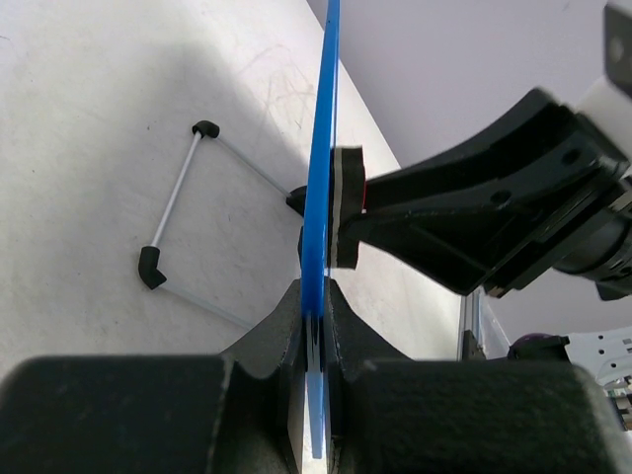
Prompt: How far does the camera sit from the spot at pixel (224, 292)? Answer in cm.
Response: Maybe 28.2 cm.

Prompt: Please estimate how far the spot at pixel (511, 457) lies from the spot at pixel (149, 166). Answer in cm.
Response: Around 28.5 cm, point to point.

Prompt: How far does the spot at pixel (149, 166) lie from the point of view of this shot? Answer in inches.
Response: The camera is 10.7 in from the spot at pixel (149, 166).

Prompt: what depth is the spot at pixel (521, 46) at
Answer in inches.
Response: Looks like 25.1 in.

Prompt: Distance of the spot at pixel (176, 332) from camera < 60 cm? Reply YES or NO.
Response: YES

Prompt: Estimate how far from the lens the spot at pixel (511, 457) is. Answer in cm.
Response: I'd estimate 2.9 cm.

